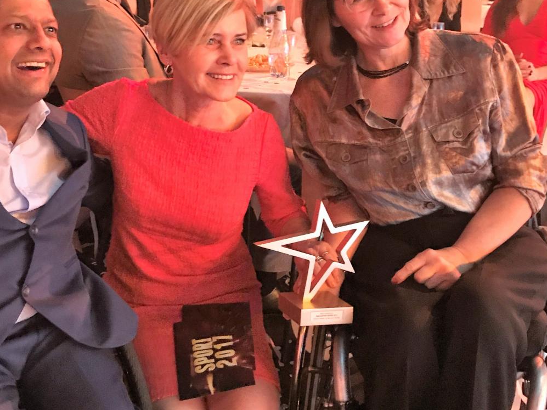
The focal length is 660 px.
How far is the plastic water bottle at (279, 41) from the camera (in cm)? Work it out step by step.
Edge pixels: (278, 5), (278, 77)
Physical span ≈ 36.1 cm
Apparent span = 77 - 5 = 72 px
Distance from the camera = focal length · physical span / apparent span = 660 · 36.1 / 72 = 330.9 cm
